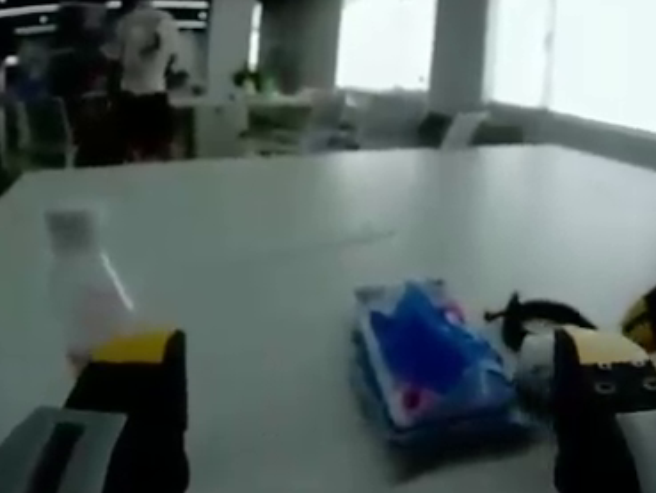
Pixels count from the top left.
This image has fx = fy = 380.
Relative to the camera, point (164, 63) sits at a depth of 2.22 meters.
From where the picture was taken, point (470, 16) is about 2.51 meters away.
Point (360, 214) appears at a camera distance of 0.68 meters.
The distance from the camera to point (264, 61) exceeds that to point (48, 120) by 3.52 meters.
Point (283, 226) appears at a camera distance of 0.60 meters.
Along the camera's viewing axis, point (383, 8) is 3.47 meters out.
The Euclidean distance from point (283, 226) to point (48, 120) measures 2.24 meters.
